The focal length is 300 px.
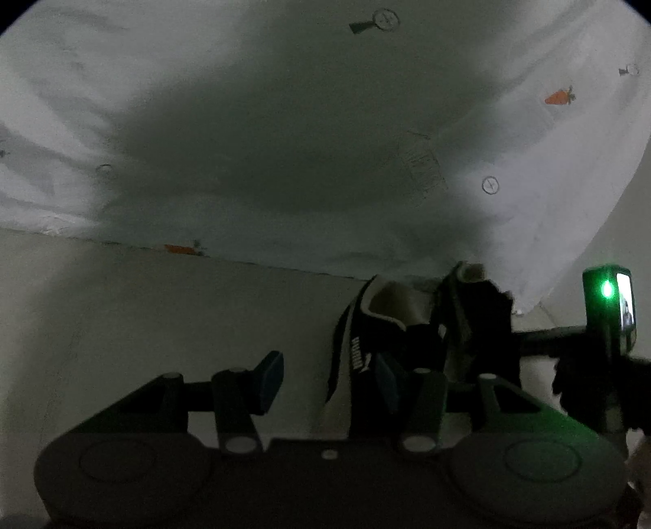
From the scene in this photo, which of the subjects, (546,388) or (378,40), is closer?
(378,40)

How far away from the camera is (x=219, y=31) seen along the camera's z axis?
7.96 inches

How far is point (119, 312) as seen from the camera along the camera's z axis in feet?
0.796

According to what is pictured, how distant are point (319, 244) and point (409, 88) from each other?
226mm

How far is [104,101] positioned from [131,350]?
263mm

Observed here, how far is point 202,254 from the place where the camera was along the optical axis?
13.86 inches

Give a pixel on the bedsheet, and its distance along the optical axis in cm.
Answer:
(285, 122), 28.8 cm

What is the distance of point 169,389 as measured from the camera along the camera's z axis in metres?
0.082

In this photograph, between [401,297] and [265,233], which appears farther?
[265,233]

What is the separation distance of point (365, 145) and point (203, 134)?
18.1cm

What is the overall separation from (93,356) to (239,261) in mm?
215

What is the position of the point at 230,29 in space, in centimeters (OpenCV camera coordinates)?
(-9.7, -24.2, 20.3)

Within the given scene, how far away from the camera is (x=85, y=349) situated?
200 mm

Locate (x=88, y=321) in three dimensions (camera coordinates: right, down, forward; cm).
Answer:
(-23.2, 3.7, 22.0)

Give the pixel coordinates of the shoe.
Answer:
(366, 338)

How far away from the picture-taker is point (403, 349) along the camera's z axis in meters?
0.221

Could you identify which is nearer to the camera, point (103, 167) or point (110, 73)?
point (110, 73)

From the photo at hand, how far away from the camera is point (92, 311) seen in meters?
0.230

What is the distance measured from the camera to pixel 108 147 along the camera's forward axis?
9.91 inches
